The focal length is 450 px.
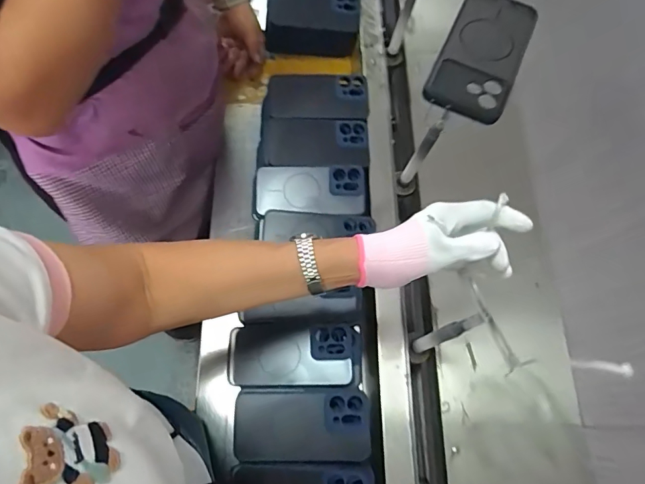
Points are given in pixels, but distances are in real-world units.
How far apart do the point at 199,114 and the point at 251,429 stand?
429mm

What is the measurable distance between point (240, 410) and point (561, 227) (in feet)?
1.68

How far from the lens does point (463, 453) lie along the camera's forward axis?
58.3cm

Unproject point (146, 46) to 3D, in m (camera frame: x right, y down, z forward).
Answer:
(-0.214, -0.237, 0.531)

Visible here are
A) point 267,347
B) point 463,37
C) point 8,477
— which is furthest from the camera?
point 267,347

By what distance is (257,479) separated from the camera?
1.659 feet

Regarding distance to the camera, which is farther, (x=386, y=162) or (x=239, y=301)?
(x=386, y=162)

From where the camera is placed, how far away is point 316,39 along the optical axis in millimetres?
846

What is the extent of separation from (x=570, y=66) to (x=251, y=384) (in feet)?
1.92

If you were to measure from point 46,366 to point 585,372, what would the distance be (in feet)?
2.06

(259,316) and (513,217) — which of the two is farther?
(259,316)

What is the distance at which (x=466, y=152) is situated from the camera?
0.73 m

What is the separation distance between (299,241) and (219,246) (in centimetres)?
7.2

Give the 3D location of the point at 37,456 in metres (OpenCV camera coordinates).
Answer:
(-0.129, 0.097, 0.193)

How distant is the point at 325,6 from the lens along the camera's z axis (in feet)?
2.69

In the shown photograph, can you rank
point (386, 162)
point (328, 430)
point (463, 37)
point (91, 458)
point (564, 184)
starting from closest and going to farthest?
1. point (91, 458)
2. point (463, 37)
3. point (328, 430)
4. point (564, 184)
5. point (386, 162)

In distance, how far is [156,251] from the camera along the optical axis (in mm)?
378

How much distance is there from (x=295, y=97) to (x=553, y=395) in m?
0.58

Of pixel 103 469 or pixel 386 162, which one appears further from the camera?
pixel 386 162

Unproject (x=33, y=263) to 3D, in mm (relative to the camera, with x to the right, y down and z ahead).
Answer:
(-171, 13, 254)

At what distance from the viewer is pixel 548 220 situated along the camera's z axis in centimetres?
68.1

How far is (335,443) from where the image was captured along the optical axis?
0.52 m

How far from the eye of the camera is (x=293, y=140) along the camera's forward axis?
699 millimetres
